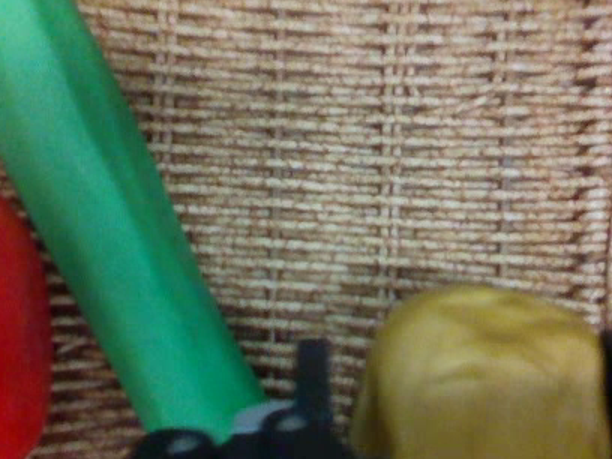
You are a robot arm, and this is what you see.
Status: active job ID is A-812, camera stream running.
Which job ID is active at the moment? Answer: The active job ID is A-812.
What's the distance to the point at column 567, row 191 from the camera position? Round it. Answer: 0.23 meters
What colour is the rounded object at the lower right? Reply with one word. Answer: Yellow
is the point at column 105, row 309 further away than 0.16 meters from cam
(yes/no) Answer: yes
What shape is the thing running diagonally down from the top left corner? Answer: It is long and straight, like a thick stick.
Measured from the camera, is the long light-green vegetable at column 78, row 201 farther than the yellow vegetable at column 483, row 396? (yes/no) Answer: yes
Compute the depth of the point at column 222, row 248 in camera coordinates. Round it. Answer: 0.23 meters
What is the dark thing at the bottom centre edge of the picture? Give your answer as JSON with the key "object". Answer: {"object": "part of the gripper"}
